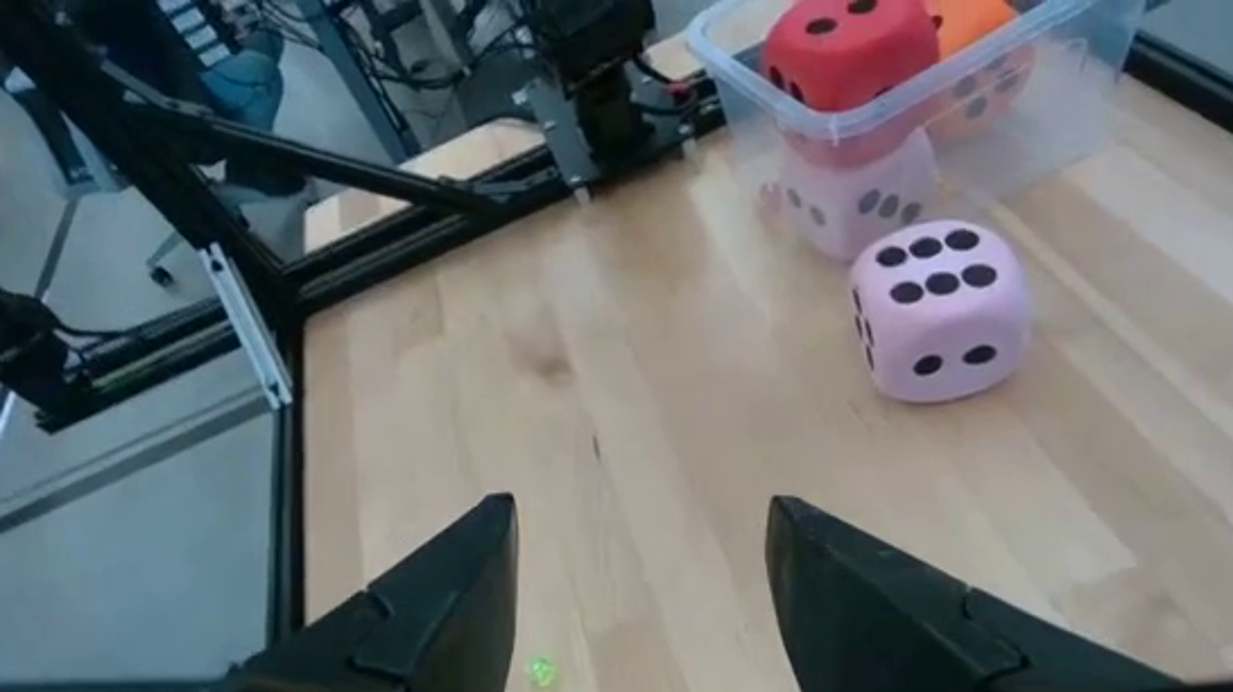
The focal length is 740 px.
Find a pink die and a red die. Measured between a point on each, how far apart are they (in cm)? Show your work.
Pink die: pixel (940, 295), depth ≈ 39.8 cm
Red die: pixel (849, 46), depth ≈ 41.2 cm
Difference in the image plane ≈ 14.9 cm
Depth difference = 41.2 − 39.8 = 1.4 cm
Distance = √(difference in the image plane² + depth difference²) = √(14.9² + 1.4²) = 15.0 cm
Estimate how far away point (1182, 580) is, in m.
0.351
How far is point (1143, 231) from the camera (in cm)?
46.9
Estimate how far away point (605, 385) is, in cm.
54.3
